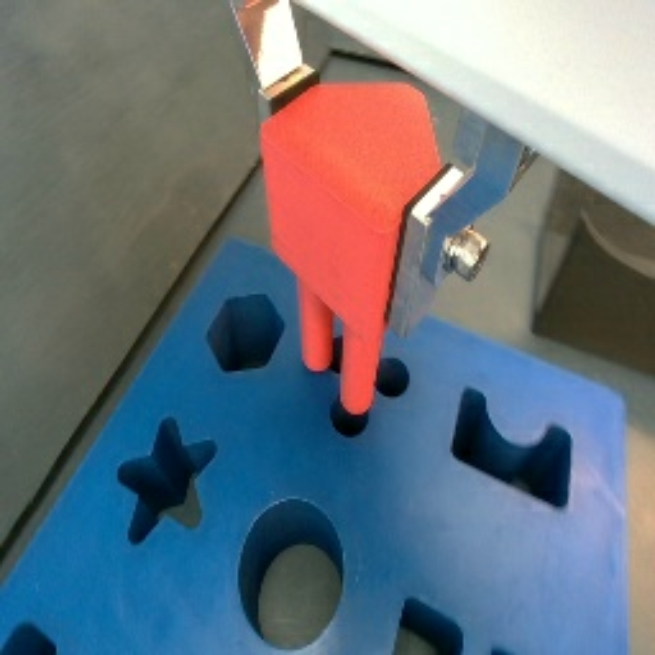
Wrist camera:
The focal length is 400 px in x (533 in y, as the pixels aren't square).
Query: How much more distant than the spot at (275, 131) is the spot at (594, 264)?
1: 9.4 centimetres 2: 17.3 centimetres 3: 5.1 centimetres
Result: 1
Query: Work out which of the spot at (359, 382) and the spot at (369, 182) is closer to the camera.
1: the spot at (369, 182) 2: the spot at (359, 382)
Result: 1
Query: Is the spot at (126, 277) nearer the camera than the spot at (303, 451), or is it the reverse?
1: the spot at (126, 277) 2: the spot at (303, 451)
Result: 2
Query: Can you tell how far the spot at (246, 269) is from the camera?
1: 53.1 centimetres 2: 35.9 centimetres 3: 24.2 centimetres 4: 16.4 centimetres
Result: 3
